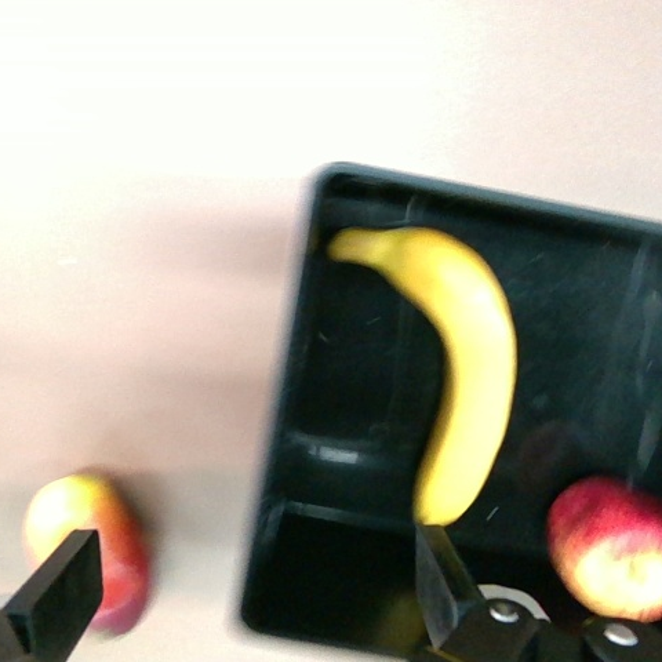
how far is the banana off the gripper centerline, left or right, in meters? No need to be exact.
right by 0.10 m
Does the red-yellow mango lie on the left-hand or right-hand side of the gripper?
left
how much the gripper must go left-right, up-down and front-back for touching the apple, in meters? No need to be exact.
right by 0.20 m, down by 0.07 m, forward by 0.13 m
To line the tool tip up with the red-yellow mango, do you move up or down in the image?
down
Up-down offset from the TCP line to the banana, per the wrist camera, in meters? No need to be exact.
up by 0.03 m
